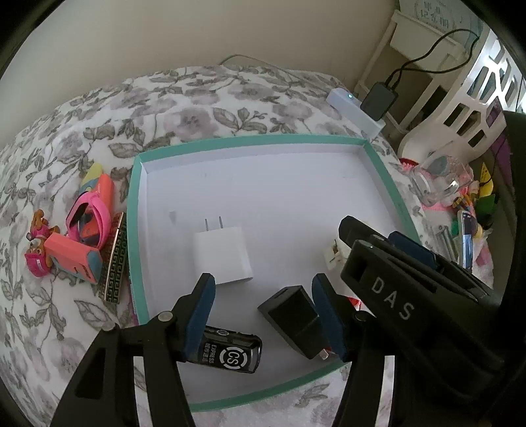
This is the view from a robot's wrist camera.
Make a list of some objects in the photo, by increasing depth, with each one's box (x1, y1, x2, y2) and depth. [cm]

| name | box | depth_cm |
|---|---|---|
| black box | [258, 285, 329, 359] | 12.8 |
| white power adapter | [194, 216, 253, 284] | 14.9 |
| white power adapter | [323, 237, 351, 271] | 17.3 |
| white box with green rim | [128, 134, 415, 411] | 21.4 |
| black power adapter | [360, 82, 398, 121] | 24.3 |
| white power strip | [326, 88, 385, 139] | 29.5 |

